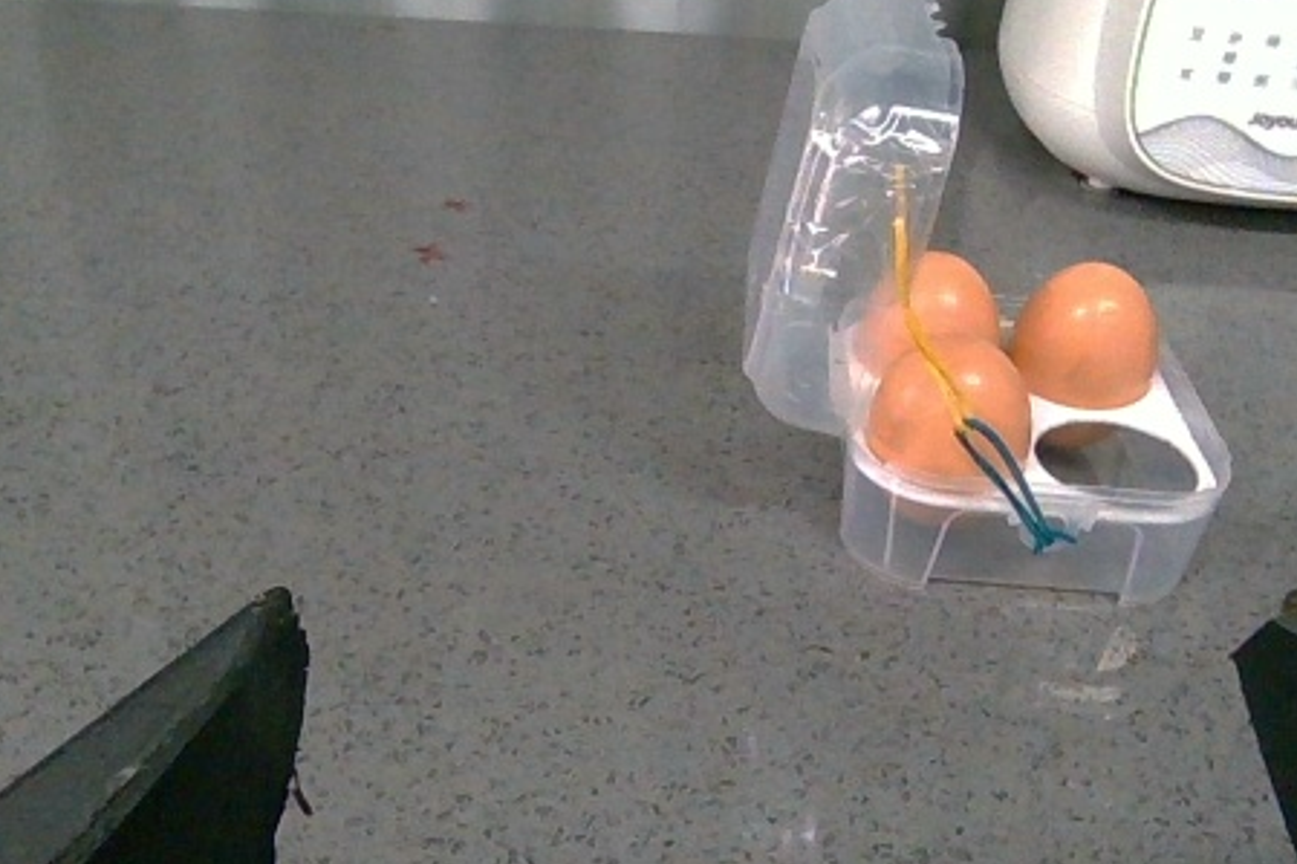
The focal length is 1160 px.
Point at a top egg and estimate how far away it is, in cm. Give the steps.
Pixel: (1087, 330)
Endpoints: (1012, 336), (1159, 336)
Size in the image = 1159 - 1012 = 147 px
Real size: about 4.1 cm
Distance = focal length * real size / size in the image = 1160 * 4.1 / 147 = 32.4 cm
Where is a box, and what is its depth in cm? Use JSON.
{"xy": [862, 157], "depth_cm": 25.6}
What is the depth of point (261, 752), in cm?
9.0
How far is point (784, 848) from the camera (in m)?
0.24
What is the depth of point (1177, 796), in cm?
25.5
